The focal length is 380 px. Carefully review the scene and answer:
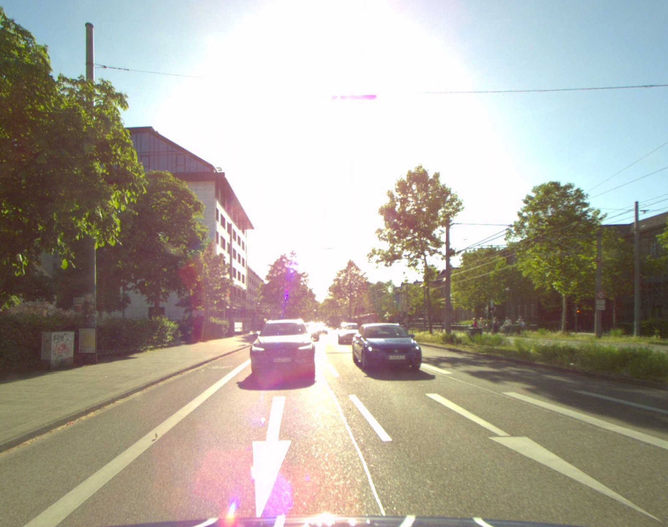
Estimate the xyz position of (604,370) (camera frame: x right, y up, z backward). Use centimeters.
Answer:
(689, -284, -1070)

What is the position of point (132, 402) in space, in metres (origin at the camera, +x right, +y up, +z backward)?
(-4.44, -2.99, -7.55)

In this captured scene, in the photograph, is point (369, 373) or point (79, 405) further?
point (369, 373)

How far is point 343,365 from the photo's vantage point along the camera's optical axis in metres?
14.5

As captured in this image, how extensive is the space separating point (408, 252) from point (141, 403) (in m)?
22.9

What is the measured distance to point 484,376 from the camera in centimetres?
1134

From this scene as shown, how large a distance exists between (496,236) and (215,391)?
21212 millimetres

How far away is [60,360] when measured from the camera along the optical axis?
424 inches

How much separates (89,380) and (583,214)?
35.7 metres

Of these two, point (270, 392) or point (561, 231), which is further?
point (561, 231)

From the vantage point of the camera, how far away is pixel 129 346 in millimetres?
15943

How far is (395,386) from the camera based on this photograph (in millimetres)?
9749

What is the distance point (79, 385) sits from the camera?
28.3 feet

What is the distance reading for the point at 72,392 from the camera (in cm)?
786

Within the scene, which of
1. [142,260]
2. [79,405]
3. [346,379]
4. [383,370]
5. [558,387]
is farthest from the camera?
[142,260]

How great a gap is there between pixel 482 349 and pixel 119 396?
16600mm

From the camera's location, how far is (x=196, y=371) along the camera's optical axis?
42.2 ft

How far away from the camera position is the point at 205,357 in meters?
16.7

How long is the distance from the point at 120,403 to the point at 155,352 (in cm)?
1188

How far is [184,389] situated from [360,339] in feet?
20.7

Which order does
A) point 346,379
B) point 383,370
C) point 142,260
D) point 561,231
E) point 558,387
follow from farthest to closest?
1. point 561,231
2. point 142,260
3. point 383,370
4. point 346,379
5. point 558,387

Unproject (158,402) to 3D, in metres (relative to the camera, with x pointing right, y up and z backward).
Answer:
(-3.89, -3.02, -7.68)

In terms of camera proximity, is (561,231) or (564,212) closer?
(564,212)
